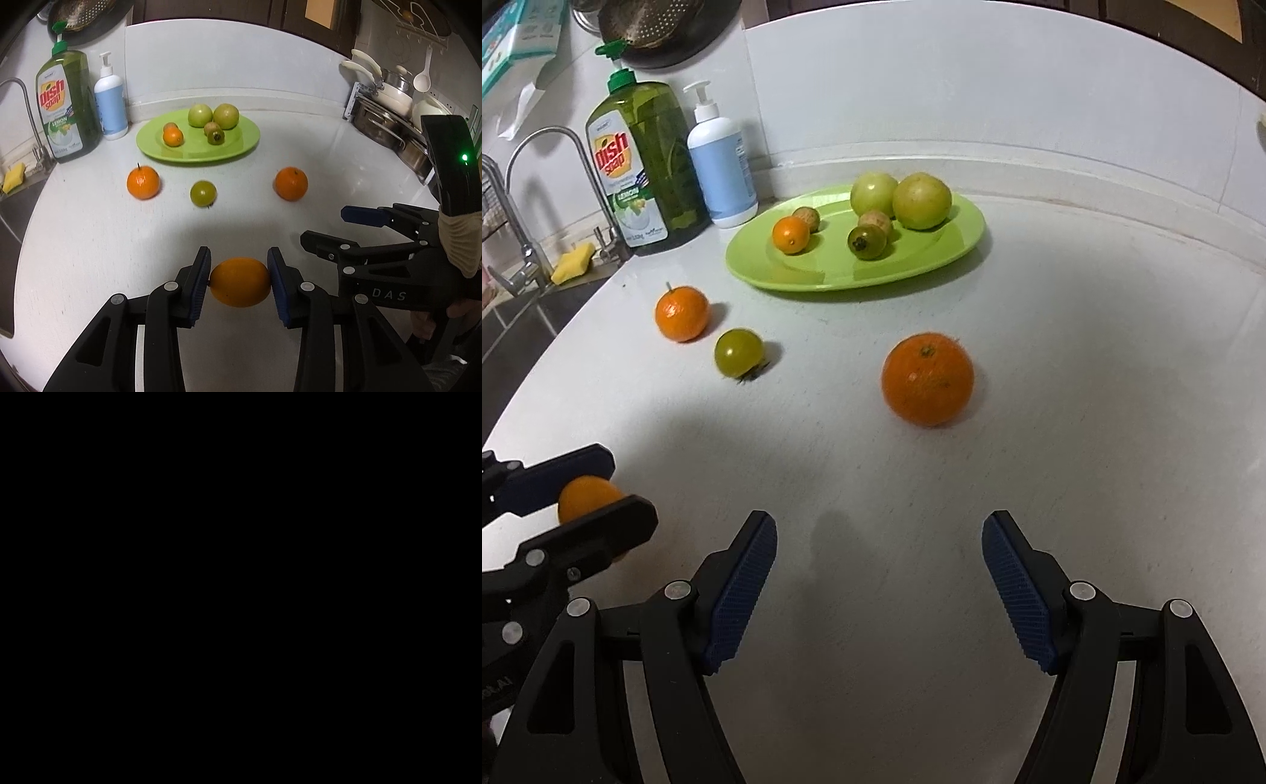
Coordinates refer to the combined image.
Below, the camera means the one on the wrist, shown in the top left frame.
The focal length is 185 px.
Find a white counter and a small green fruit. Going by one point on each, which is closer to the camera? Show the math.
White counter: at (90, 229), depth ≈ 16.3 cm
Small green fruit: at (202, 193), depth ≈ 19.1 cm
Depths: 16.3 < 19.1
Answer: white counter
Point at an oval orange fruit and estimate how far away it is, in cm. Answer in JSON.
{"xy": [240, 282], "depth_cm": 9.3}
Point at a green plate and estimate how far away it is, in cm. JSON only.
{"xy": [241, 145], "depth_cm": 28.2}
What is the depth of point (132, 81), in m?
0.301
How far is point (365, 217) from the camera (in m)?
0.163
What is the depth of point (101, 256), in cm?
14.5
